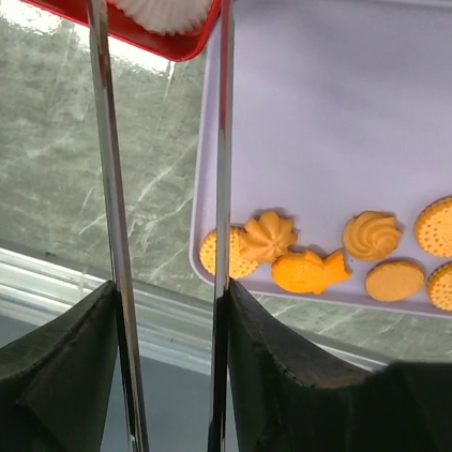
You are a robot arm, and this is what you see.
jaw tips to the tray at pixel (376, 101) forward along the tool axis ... 150 millimeters
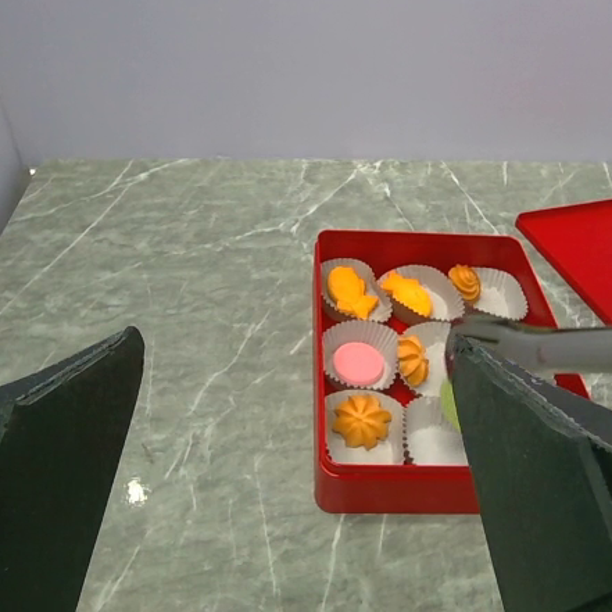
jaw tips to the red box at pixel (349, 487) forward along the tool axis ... 42 millimeters
